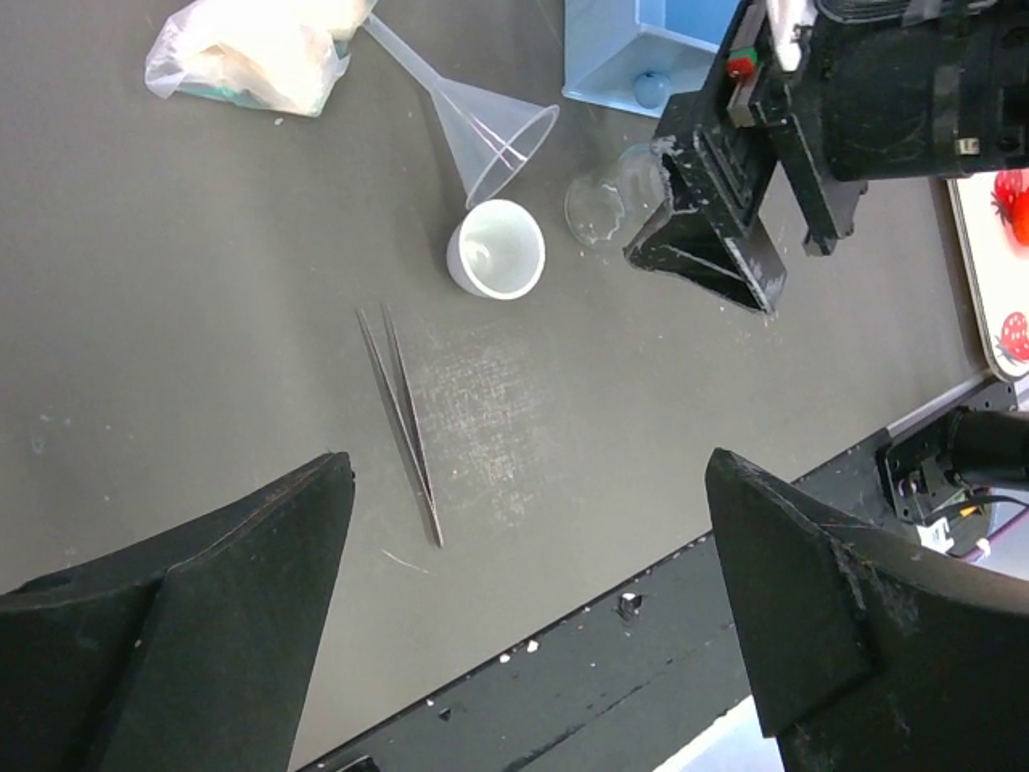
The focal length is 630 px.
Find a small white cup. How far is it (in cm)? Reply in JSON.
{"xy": [494, 253], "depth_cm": 31.7}
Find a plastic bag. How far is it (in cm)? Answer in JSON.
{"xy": [266, 55], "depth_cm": 24.5}
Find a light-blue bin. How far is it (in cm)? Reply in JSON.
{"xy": [634, 52], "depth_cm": 30.4}
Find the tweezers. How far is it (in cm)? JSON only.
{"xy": [405, 418], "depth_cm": 31.1}
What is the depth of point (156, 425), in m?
0.260
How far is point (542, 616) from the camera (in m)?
0.347
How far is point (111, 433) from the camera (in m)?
0.253
